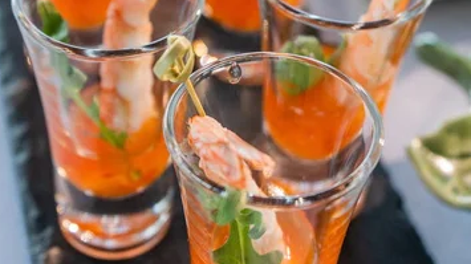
[request] Give me the range from the camera to the green herb garnish located at (73, 73). A rough figure will do.
[reply] 36cm
[request] Give me the range from the camera to the shrimp cocktail appetizer located at (110, 80). A rough figure will do.
[reply] 37cm
[request] Give me the range from the camera to the glass rim located at (277, 199). A rough figure will do.
[reply] 32cm
[request] Give me the range from the camera to the shot glass located at (268, 224). A rough figure will do.
[reply] 33cm
[request] Give me the range from the camera to the surface at (423, 146). A rough figure will do.
[reply] 40cm
[request] Give me the range from the camera to the surface at (118, 24). A rough figure will do.
[reply] 37cm
[request] Looking at this photo, what's the depth of the surface at (323, 146)? A rough figure will do.
[reply] 37cm
[request] From the viewpoint of this shot, is the surface at (141, 124) under 82cm away? Yes or no?
[reply] Yes
